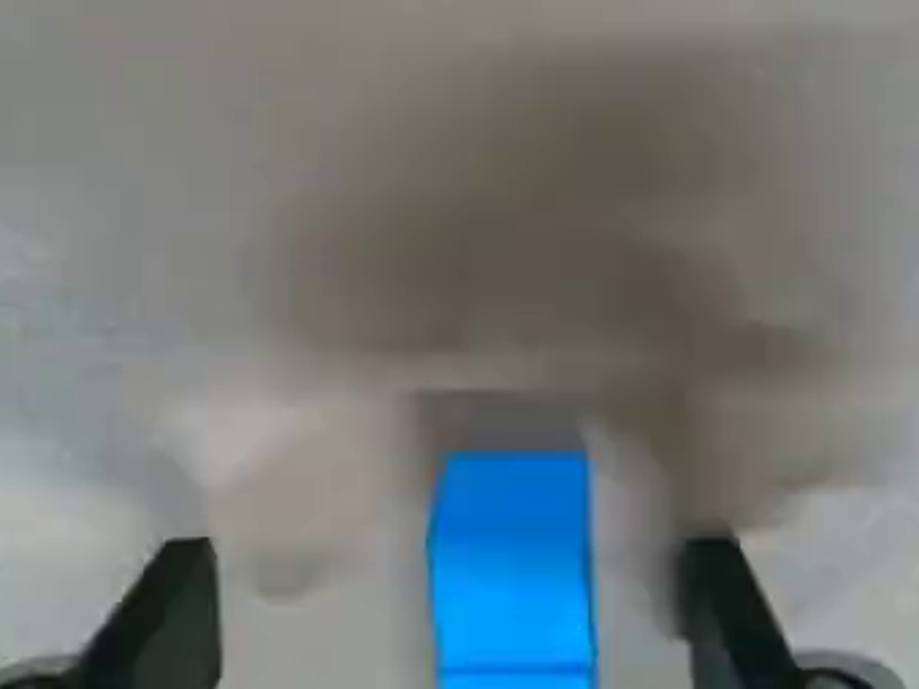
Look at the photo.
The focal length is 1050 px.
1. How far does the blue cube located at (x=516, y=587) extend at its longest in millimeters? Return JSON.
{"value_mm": 27}
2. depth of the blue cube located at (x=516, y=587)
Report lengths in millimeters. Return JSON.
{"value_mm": 120}
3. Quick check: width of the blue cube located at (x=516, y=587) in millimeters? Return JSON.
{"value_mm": 18}
